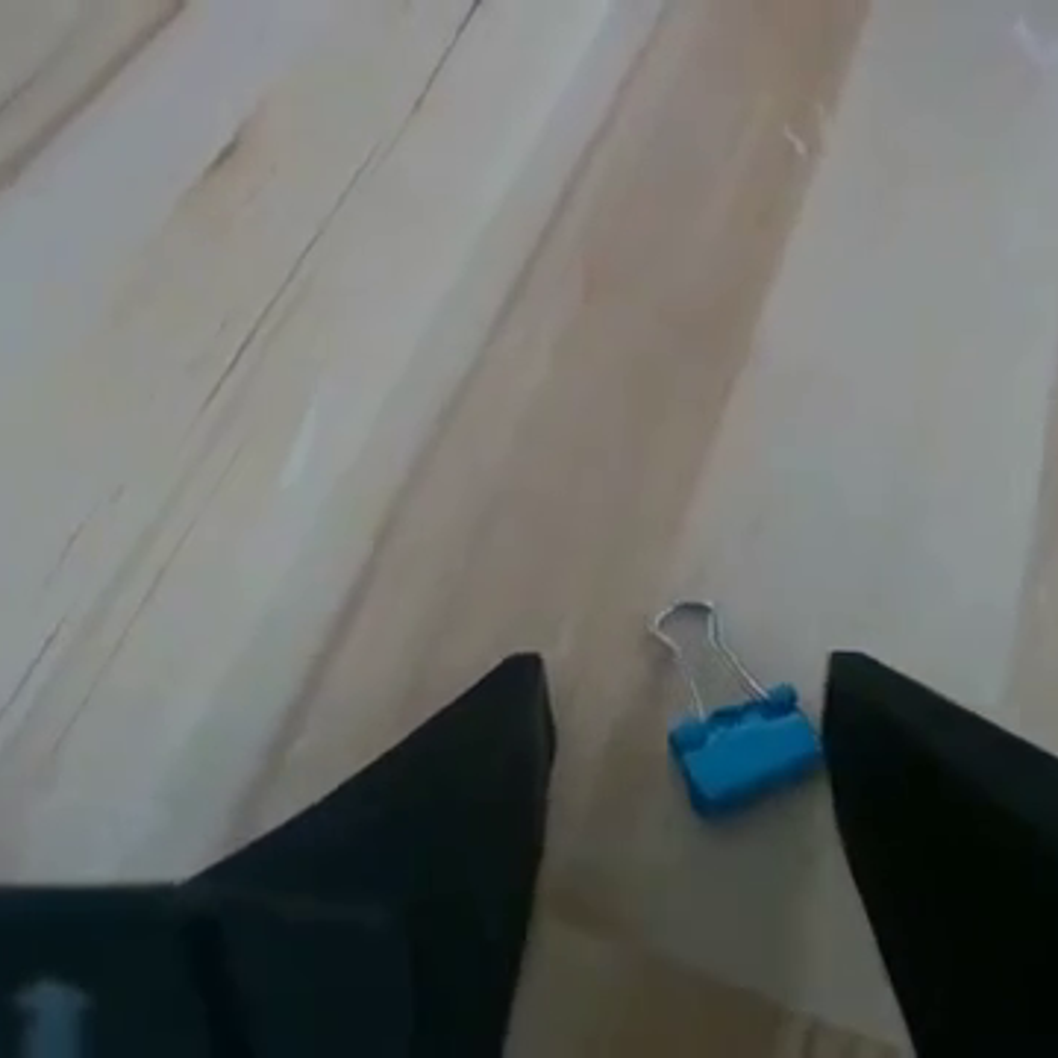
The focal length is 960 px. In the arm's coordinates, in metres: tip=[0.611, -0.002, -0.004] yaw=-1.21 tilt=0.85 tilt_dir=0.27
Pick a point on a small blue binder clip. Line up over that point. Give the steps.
Small blue binder clip: pixel (742, 756)
Going straight down, the gripper lands at: (690, 703)
Error right in the image ≈ 0.003 m
Error up in the image ≈ -0.010 m
Image right, in the arm's axes = (cos(yaw), sin(yaw)) = (cos(-1.21), sin(-1.21)) = (0.353, -0.936)
Image up, in the arm's axes = (-sin(yaw), cos(yaw)) = (0.936, 0.353)
Move = error right × image right + error up × image up = 0.003 × (0.353, -0.936) + (-0.010) × (0.936, 0.353) = (-0.008, -0.006) m
Target = tip + move = (0.611, -0.002) + (-0.008, -0.006) = (0.603, -0.008) m
Length of the move = √((-0.008)² + (-0.006)²) = 0.010 m
Lined up before moving (within 0.02 m)? 0.010 < 0.02, so yes
